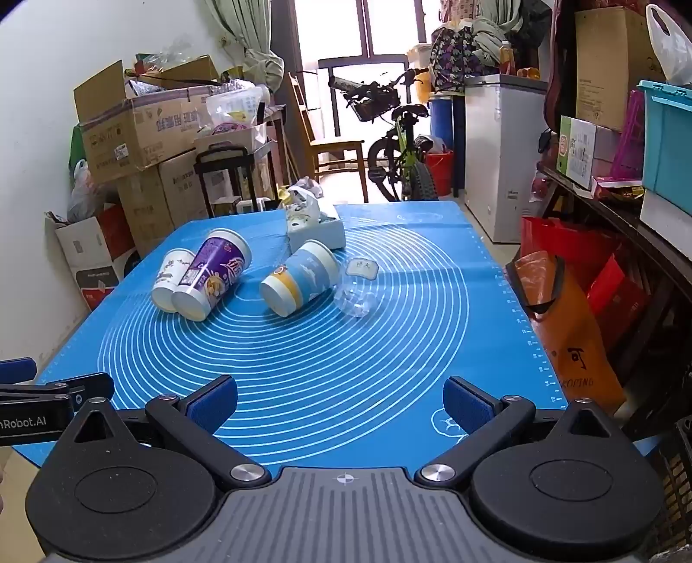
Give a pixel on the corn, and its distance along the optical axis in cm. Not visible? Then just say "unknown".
unknown

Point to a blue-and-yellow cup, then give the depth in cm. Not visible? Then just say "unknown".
(299,277), 35.5 cm

